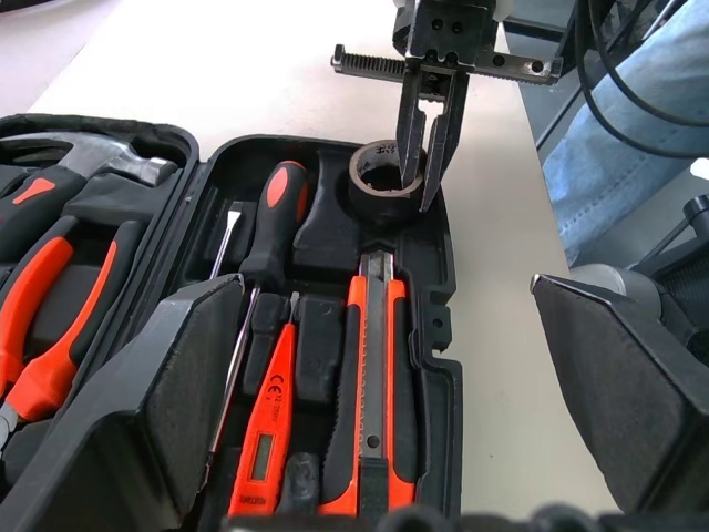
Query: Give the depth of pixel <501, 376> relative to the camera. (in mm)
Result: Around 222 mm.
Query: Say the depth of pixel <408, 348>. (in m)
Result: Around 0.204 m.
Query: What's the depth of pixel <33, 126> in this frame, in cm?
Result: Around 27.2 cm.
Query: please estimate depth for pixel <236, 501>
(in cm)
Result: Around 15.8 cm.
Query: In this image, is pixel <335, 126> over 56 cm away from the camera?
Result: Nope.
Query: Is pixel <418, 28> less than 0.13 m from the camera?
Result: Nope.
